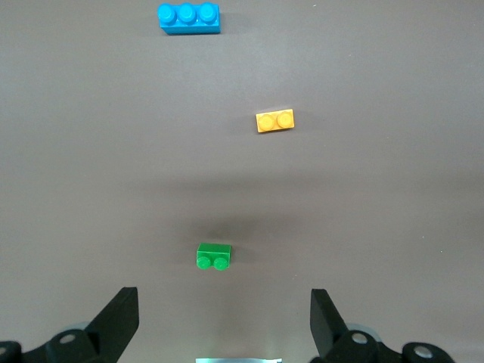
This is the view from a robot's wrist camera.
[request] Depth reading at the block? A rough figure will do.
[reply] 20 inches
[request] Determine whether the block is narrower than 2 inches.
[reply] Yes
